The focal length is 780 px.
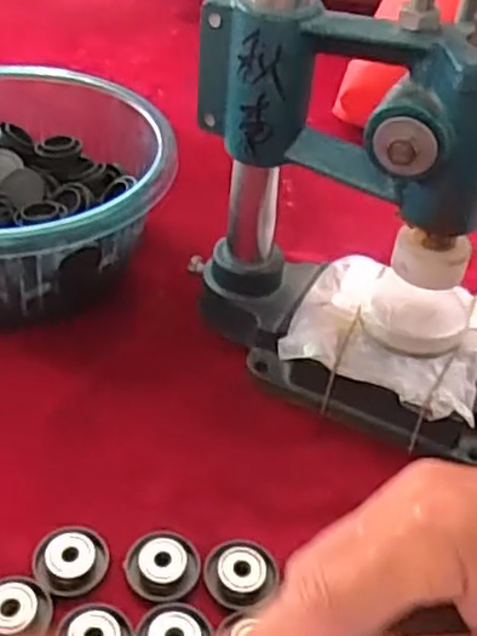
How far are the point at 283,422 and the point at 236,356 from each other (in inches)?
2.25

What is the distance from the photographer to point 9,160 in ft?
1.767

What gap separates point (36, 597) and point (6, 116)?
0.354 meters

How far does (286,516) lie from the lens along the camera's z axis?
39.3 centimetres

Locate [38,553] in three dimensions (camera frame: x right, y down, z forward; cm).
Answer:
(-9.3, 10.8, 36.7)

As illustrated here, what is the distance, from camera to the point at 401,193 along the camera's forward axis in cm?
40.2

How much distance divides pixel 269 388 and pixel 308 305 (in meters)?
0.054

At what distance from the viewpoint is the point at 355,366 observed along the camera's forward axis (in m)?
0.436

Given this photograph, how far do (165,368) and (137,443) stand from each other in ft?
0.195

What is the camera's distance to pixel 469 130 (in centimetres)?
35.6

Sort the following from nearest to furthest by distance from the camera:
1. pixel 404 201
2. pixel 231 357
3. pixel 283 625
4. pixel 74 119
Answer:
1. pixel 283 625
2. pixel 404 201
3. pixel 231 357
4. pixel 74 119

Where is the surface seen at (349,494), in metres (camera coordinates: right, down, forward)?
(0.055, 0.088, 0.403)

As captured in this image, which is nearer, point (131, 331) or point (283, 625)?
point (283, 625)

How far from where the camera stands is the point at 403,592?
22.2 centimetres

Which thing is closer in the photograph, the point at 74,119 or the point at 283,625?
the point at 283,625

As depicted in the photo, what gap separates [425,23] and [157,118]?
8.78 inches

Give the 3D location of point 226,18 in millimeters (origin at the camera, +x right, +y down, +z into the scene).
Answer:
(-6, -153, 389)

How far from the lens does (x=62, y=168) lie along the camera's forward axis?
560 mm

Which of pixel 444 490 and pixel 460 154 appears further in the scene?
pixel 460 154

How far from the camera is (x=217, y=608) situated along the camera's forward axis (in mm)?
355

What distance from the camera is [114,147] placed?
560 millimetres

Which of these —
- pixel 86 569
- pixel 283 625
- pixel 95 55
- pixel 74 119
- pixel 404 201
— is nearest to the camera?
pixel 283 625

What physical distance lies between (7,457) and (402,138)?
0.833 feet
